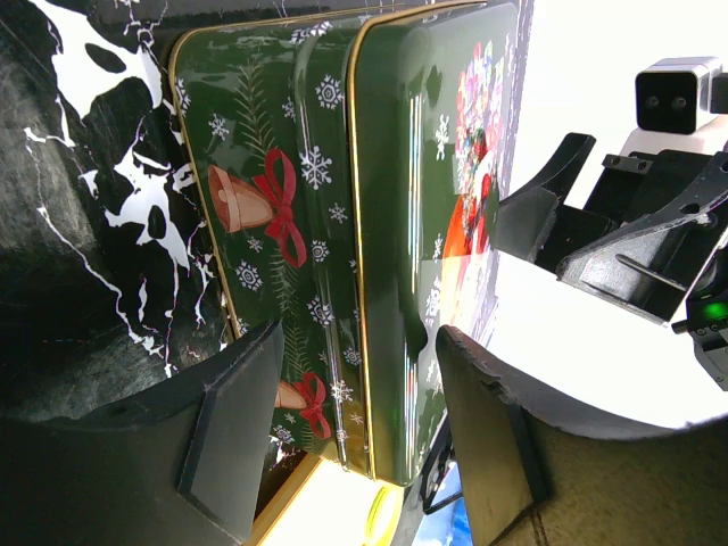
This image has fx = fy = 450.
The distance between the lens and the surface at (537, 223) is 31.9cm.
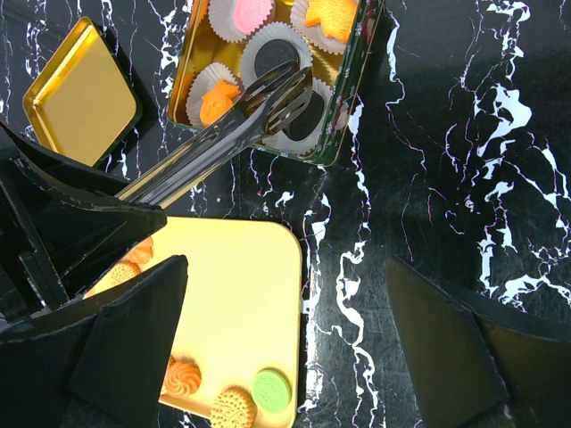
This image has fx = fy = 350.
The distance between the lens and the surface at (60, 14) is 49.7cm.
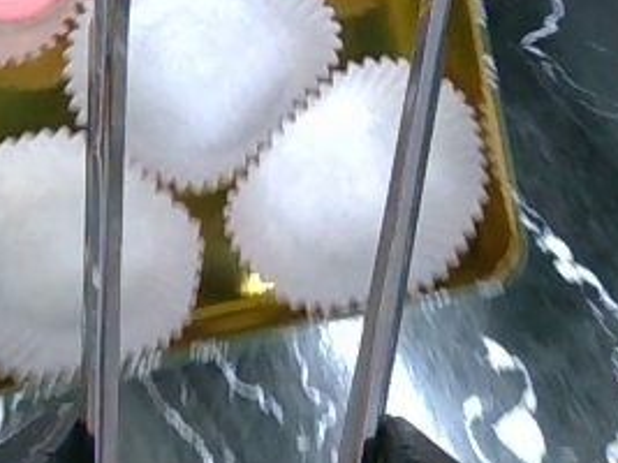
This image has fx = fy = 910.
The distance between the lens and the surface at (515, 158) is 31.1cm.
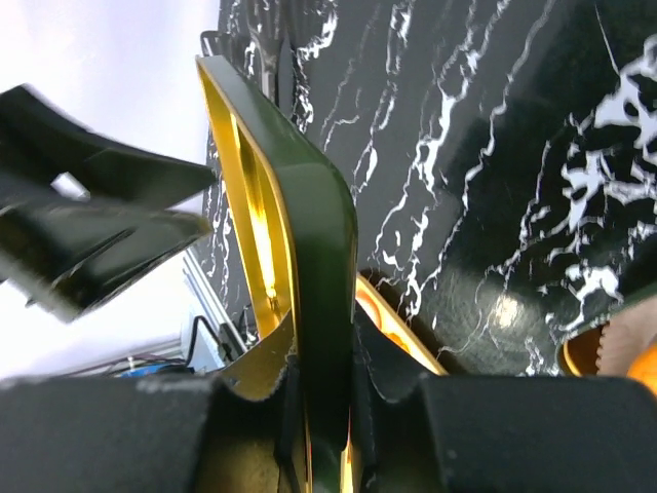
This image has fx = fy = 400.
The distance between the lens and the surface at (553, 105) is 20.8cm.
